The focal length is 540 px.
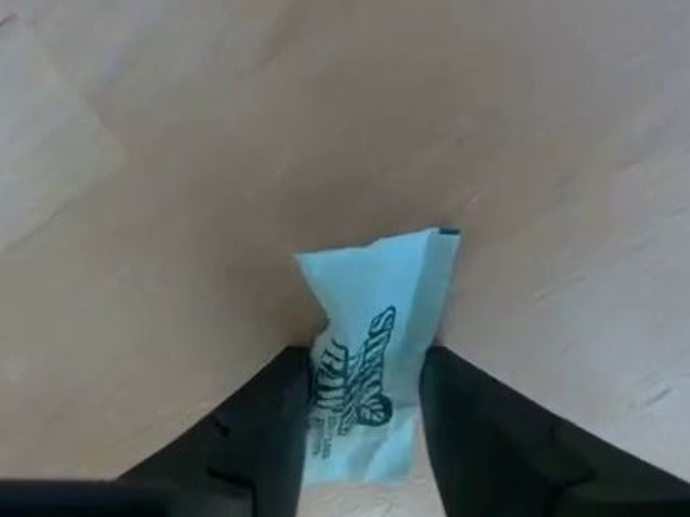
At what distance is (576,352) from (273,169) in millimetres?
64

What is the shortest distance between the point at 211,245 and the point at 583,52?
0.200ft

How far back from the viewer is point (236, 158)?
0.08 m

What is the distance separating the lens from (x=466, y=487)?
0.08m

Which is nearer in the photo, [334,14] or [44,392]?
[334,14]

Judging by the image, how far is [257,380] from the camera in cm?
8.6

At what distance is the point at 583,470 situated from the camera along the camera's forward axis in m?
0.06

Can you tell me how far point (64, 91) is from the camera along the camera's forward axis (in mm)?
75

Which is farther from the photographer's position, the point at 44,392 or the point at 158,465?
the point at 44,392

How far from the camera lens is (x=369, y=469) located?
0.11 meters

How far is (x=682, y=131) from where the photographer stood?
84 millimetres

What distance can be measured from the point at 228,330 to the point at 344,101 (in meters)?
0.04

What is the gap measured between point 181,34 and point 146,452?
0.08 m

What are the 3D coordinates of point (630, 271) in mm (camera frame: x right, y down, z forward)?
(47, 2, 94)

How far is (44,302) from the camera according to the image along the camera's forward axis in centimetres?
8.9

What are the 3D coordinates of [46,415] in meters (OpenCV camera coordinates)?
(-0.059, 0.031, 0.100)

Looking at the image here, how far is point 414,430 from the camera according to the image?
104mm

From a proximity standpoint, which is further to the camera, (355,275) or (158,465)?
(355,275)

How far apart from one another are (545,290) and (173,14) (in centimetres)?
7.2

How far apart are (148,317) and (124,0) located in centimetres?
5.0

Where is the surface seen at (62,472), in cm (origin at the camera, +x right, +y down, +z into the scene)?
(-5.9, 4.5, 10.7)
